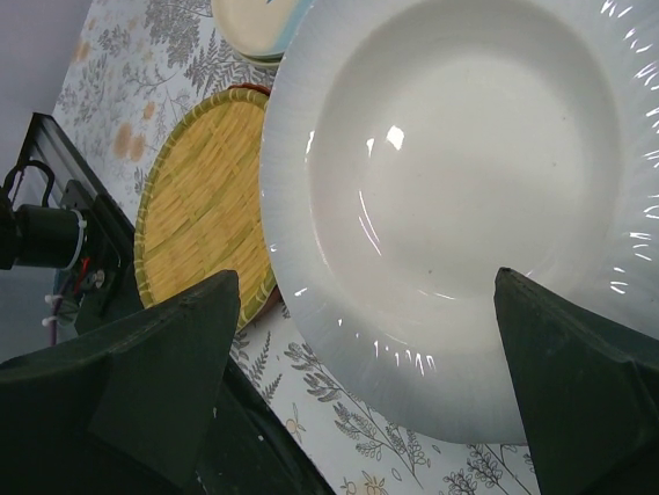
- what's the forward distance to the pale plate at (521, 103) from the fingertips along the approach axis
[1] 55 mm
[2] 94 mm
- [1] 55 mm
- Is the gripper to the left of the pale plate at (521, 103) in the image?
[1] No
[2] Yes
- [2] Yes
